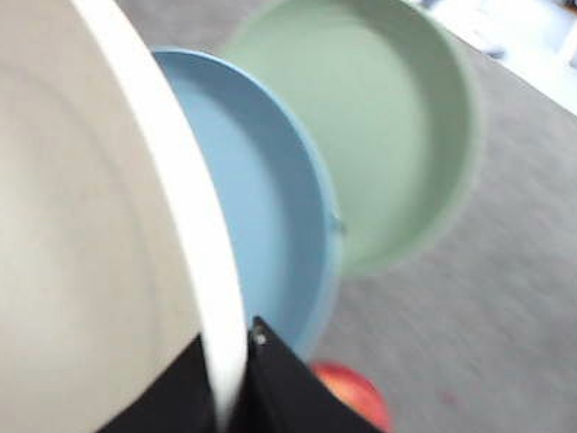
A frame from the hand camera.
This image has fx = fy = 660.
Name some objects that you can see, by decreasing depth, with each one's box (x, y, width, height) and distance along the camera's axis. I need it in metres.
red apple: [311, 360, 81, 73], 0.368 m
blue plate: [154, 49, 185, 308], 0.336 m

